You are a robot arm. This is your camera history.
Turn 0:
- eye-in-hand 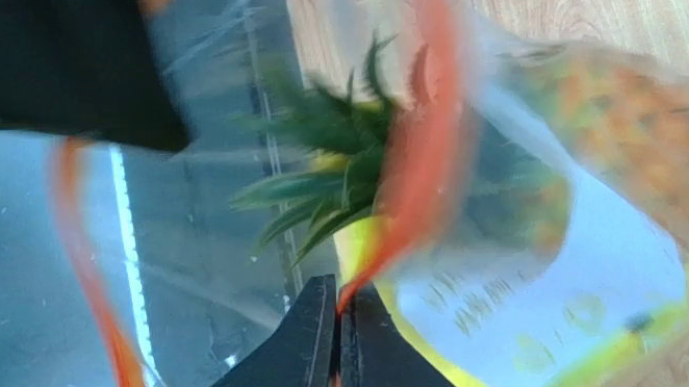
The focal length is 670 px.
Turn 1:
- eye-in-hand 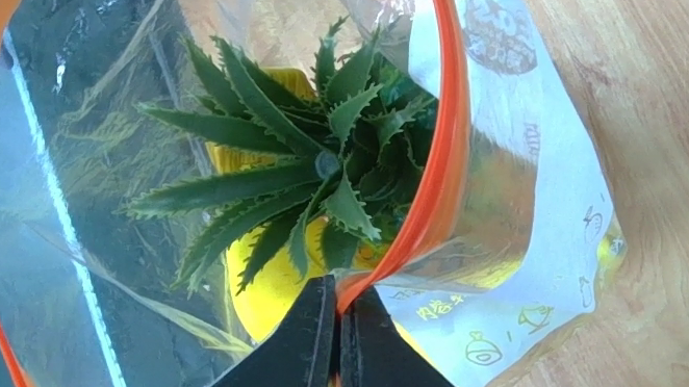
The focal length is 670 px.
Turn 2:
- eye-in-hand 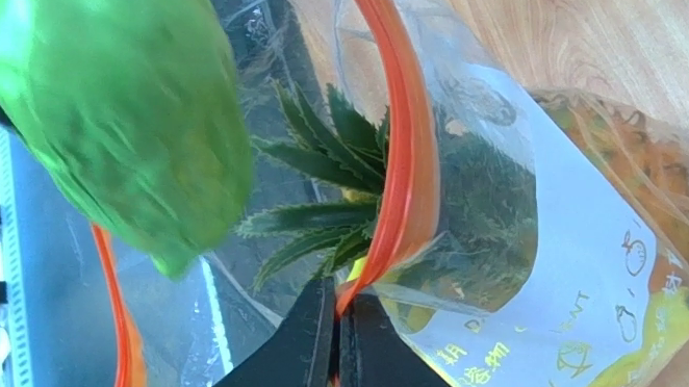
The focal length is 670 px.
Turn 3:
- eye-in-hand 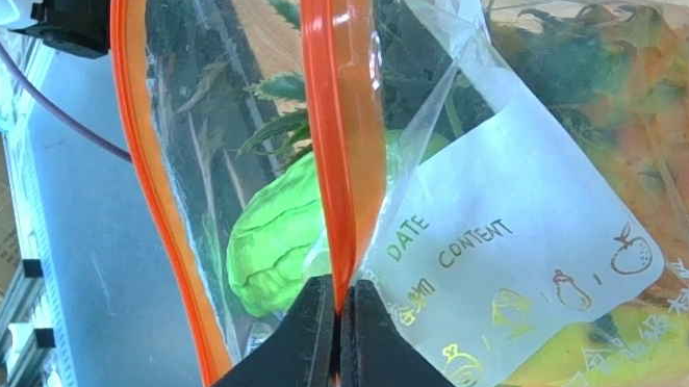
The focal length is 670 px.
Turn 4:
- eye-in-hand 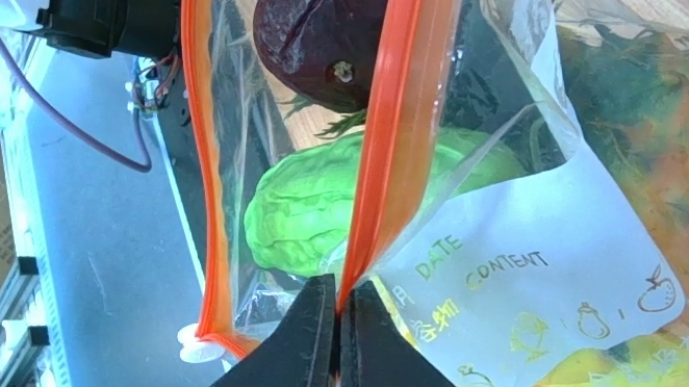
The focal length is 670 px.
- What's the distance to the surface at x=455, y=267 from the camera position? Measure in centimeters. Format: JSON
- {"value_cm": 14.4}
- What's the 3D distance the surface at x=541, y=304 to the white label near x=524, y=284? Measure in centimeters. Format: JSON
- {"value_cm": 0.7}
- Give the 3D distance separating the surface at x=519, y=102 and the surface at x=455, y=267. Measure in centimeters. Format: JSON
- {"value_cm": 3.7}
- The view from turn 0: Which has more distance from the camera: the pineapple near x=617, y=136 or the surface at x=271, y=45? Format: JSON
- {"value": "surface at x=271, y=45"}
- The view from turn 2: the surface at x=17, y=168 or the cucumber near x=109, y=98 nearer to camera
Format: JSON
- {"value": "cucumber near x=109, y=98"}
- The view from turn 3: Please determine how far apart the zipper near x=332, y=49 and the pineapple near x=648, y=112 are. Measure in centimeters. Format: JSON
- {"value_cm": 11.5}
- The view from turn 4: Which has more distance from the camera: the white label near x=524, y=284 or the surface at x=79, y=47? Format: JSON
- {"value": "surface at x=79, y=47"}
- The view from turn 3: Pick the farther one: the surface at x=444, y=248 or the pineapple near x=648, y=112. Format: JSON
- {"value": "pineapple near x=648, y=112"}
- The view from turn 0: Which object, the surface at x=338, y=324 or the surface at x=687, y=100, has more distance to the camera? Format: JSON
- {"value": "surface at x=687, y=100"}
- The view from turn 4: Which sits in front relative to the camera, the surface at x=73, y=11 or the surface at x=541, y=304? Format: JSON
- {"value": "surface at x=541, y=304"}
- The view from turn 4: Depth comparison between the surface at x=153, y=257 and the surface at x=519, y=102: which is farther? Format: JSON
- {"value": "surface at x=153, y=257"}
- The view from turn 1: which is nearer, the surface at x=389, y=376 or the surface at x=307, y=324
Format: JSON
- {"value": "surface at x=389, y=376"}
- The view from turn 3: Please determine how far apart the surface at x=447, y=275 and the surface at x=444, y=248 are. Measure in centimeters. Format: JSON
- {"value_cm": 0.6}
